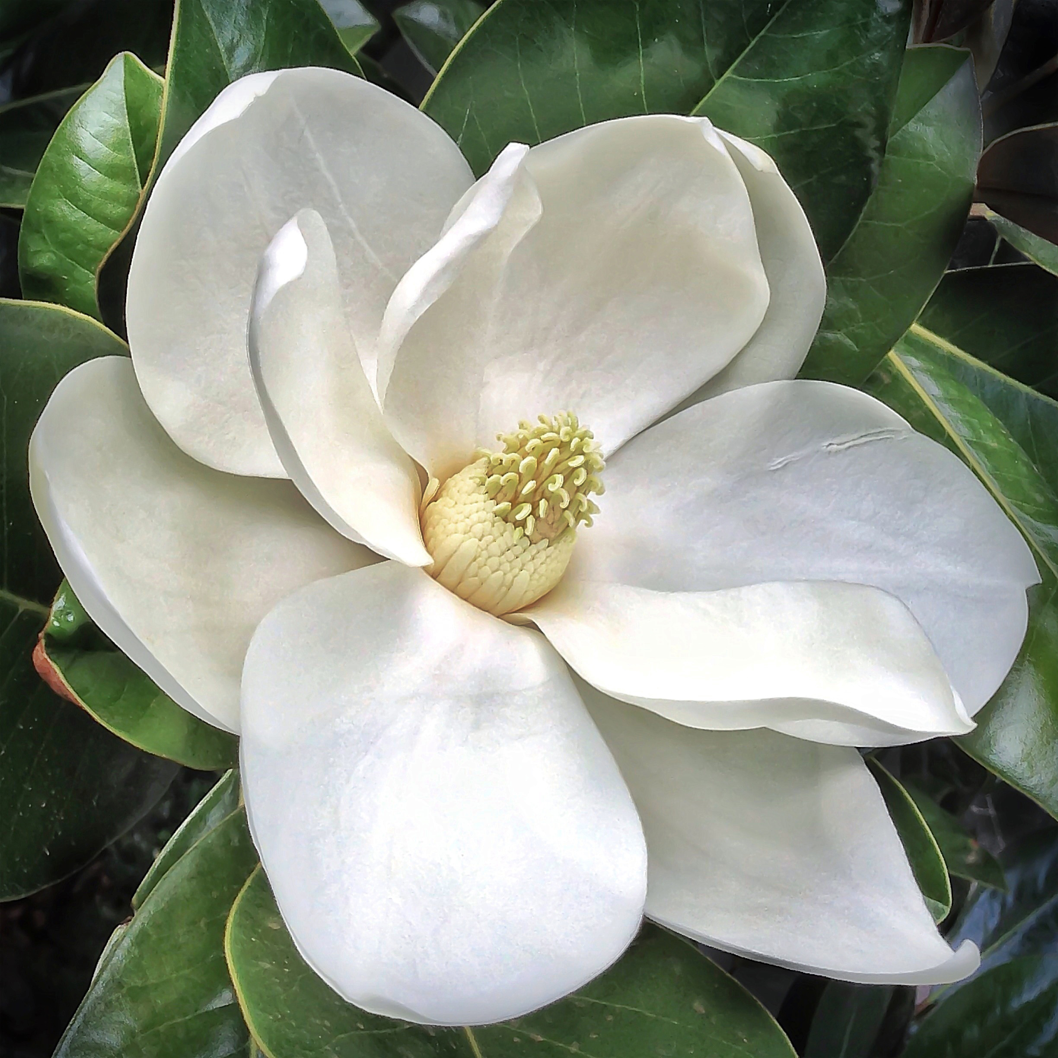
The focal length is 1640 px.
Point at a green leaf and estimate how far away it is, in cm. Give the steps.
Location: (903, 219)
Edges: (843, 381), (964, 54)
Apparent size = √((964 − 843)² + (381 − 54)²) = 349 px
Real size ≈ 7.8 cm
Distance = focal length × real size ÷ apparent size = 1640 × 7.8 ÷ 349 = 36.7 cm
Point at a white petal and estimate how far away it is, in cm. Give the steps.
Location: (818, 516)
Edges: (608, 462), (1037, 577)
Apparent size = √((1037 − 608)² + (577 − 462)²) = 444 px
Real size ≈ 8.7 cm
Distance = focal length × real size ÷ apparent size = 1640 × 8.7 ÷ 444 = 32.1 cm
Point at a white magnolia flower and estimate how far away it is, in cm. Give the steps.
Location: (631, 646)
Edges: (164, 173), (949, 980)
Apparent size = √((949 − 164)² + (980 − 173)²) = 1126 px
Real size ≈ 20.6 cm
Distance = focal length × real size ÷ apparent size = 1640 × 20.6 ÷ 1126 = 30.0 cm
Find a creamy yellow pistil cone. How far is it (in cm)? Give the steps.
Location: (513, 515)
Edges: (452, 589), (583, 428)
Apparent size = √((583 − 452)² + (589 − 428)²) = 208 px
Real size ≈ 4.0 cm
Distance = focal length × real size ÷ apparent size = 1640 × 4.0 ÷ 208 = 31.5 cm
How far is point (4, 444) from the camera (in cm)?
31.3
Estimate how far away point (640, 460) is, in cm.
33.5
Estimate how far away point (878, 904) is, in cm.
30.0
